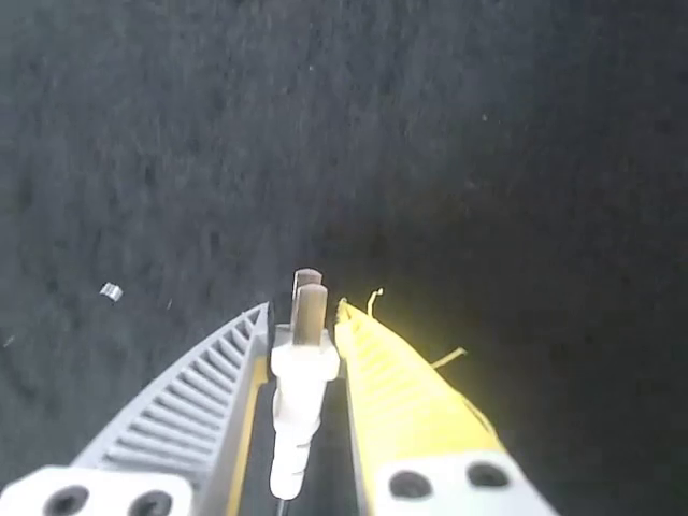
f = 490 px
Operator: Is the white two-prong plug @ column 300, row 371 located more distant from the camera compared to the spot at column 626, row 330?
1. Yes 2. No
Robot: 2. No
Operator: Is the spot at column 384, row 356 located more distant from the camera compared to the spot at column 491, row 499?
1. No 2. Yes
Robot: 2. Yes
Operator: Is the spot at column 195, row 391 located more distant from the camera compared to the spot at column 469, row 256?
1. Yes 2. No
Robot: 2. No
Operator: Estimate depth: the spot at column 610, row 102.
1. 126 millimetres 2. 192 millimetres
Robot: 1. 126 millimetres
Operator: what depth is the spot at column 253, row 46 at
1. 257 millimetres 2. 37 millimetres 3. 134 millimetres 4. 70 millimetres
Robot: 3. 134 millimetres
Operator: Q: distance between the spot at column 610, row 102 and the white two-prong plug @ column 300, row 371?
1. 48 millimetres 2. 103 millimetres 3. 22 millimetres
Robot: 2. 103 millimetres
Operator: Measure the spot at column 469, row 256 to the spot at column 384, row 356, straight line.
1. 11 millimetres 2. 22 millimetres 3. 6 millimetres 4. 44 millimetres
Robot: 4. 44 millimetres
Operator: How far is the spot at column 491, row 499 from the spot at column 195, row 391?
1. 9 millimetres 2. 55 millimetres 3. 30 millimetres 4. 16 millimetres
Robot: 2. 55 millimetres
